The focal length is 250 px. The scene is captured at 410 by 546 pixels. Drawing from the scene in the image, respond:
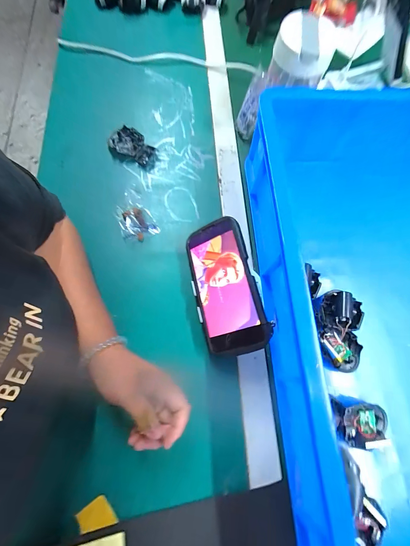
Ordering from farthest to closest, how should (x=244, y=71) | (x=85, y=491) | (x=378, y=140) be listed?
(x=244, y=71) → (x=378, y=140) → (x=85, y=491)

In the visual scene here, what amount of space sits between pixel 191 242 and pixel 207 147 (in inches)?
7.92

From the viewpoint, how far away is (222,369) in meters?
0.34

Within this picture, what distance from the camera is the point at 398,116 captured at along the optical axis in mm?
374

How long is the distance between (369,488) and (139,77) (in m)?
0.75

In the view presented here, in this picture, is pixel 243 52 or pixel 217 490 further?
pixel 243 52

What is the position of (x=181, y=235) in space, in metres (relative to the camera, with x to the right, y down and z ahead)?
(-0.036, -0.058, 0.384)

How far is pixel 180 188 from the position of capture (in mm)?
413

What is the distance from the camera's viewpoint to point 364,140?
0.40 m

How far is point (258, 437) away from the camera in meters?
0.31

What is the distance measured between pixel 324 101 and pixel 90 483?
22.04 inches

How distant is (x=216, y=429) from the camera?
31.6 cm

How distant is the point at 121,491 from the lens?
0.935 feet

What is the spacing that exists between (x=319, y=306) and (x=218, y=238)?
17.1 centimetres

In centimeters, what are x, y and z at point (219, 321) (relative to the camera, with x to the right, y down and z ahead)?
(1.8, 6.2, 31.5)

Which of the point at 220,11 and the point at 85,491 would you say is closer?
the point at 85,491

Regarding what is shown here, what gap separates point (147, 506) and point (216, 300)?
0.25m

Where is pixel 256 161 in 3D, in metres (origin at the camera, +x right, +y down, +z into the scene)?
(0.090, -0.194, 0.428)

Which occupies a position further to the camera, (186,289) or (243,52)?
(243,52)

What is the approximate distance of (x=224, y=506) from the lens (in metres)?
0.30

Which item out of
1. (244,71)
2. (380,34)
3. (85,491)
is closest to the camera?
(85,491)

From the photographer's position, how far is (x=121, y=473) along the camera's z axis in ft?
0.96

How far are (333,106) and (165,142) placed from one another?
0.27m
